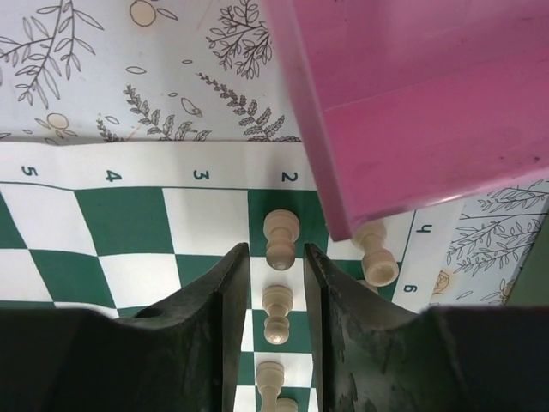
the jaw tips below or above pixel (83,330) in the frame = above
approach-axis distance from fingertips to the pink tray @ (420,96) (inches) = 0.7
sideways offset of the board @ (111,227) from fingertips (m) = left 0.076
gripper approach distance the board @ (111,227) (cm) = 1.4
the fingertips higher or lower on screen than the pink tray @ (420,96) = lower
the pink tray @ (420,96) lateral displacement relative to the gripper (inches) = right 1.9
